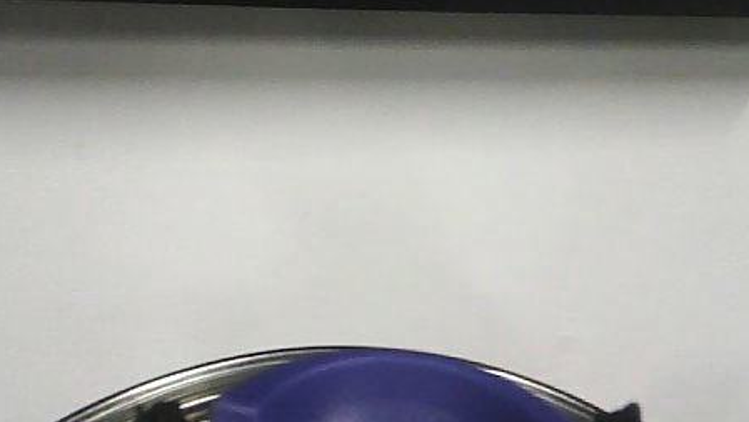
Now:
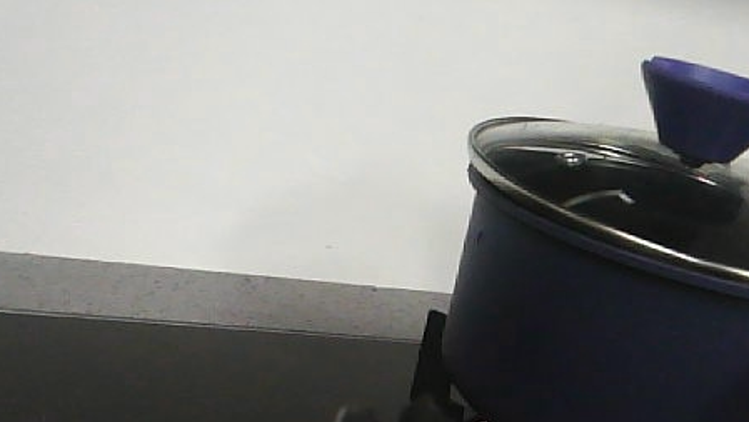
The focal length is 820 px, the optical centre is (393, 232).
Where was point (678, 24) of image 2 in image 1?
[634, 154]
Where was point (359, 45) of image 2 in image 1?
[231, 264]
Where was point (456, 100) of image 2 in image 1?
[368, 296]
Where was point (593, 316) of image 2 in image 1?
out of view
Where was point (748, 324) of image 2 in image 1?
out of view
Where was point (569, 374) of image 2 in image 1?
out of view
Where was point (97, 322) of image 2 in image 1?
out of view
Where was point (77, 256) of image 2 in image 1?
out of view
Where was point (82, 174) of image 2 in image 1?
out of view
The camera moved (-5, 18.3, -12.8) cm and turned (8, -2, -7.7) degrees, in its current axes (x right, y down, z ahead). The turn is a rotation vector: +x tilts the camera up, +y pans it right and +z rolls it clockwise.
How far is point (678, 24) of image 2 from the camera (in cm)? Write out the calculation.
Match in image 1: (634, 154)
Lens distortion: small
Corrected for the turn = (634, 154) rotated by (-8, 2, 7.7) degrees = (666, 303)
Parallax in y = 303 - 24 = 279 px
Pixels from centre = 303 - 232 = 71 px
Depth = (focal length × move down - pixels from centre × move ahead) / parallax = (820 × 18.3 - 71 × (-12.8)) / 279 = (15006 - (-908.8)) / 279 = 15914.8 / 279 = 57.0 cm
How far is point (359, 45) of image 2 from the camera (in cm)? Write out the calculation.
Match in image 1: (231, 264)
Lens distortion: small
Corrected for the turn = (231, 264) rotated by (-8, 2, 7.7) degrees = (248, 359)
Parallax in y = 359 - 45 = 314 px
Pixels from centre = 359 - 232 = 127 px
Depth = (focal length × move down - pixels from centre × move ahead) / parallax = (820 × 18.3 - 127 × (-12.8)) / 314 = (15006 - (-1625.6)) / 314 = 16631.6 / 314 = 53.0 cm
